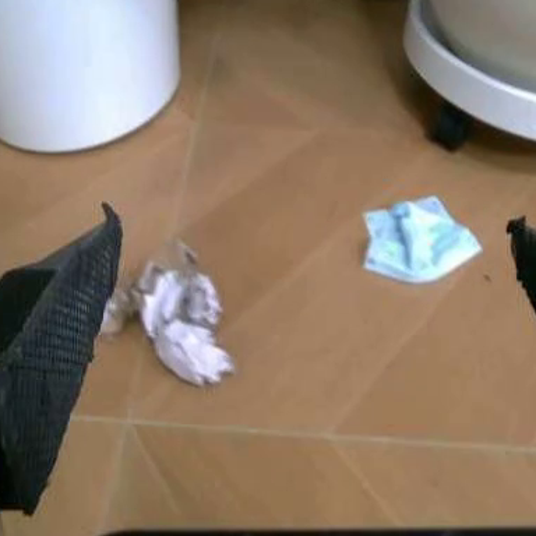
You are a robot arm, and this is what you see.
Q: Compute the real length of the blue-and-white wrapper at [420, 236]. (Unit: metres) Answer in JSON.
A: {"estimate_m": 0.148}
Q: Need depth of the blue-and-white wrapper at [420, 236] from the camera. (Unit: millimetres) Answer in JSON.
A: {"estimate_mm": 576}
